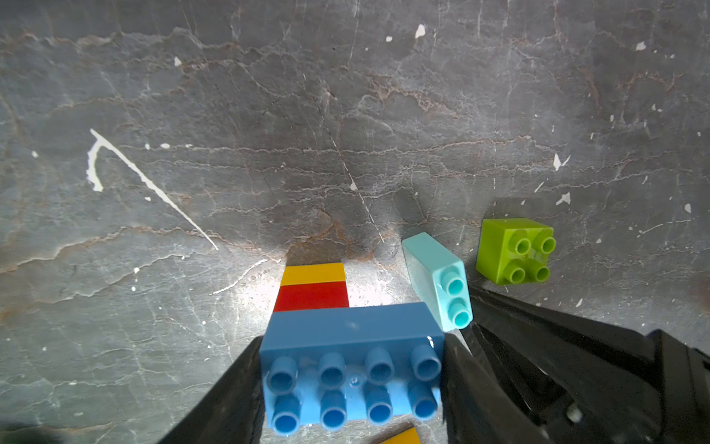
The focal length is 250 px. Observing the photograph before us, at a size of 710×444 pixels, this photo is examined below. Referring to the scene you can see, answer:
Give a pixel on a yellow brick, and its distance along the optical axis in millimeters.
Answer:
[313, 273], 126 millimeters

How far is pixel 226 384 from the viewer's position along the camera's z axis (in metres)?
0.069

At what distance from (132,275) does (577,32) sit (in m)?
0.262

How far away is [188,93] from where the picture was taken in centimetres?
10.9

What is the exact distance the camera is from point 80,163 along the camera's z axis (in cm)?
10.8

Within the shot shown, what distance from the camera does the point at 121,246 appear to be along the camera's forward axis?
119 millimetres

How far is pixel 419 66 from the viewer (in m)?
0.124

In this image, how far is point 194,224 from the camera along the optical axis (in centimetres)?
12.2

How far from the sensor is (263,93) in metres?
0.115

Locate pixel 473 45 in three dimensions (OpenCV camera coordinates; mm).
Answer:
(61, -80, 127)

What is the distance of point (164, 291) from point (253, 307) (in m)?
0.045

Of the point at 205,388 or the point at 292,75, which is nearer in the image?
the point at 292,75

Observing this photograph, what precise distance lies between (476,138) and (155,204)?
0.548ft

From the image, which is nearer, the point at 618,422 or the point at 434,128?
the point at 618,422

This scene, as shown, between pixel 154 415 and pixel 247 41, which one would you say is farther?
pixel 154 415

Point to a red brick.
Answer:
(311,296)

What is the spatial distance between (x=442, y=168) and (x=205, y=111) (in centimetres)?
12.1

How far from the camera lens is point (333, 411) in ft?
0.255

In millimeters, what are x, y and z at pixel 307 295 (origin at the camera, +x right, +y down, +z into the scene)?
(-21, 34, 109)

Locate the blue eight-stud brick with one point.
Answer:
[351,335]
